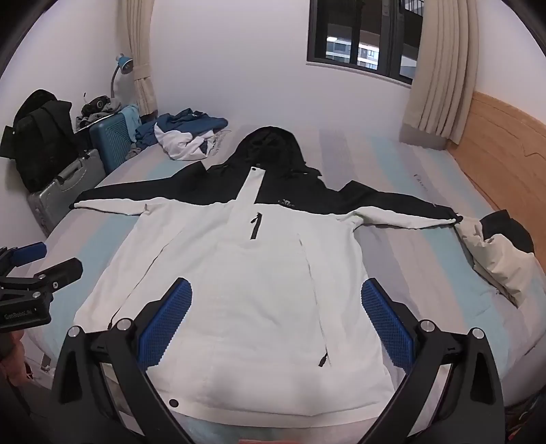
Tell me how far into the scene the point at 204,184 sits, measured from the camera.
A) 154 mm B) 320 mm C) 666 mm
C)
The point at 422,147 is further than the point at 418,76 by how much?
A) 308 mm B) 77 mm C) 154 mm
A)
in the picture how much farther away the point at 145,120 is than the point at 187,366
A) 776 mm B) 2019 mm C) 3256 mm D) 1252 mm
A)
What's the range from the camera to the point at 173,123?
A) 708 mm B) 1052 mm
B)
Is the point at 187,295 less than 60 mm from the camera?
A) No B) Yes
A)
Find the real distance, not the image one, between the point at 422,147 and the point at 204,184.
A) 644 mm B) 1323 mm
B)
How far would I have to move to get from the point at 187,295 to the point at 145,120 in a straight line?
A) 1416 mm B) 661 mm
A)
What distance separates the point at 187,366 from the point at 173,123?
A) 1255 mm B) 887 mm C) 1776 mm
A)
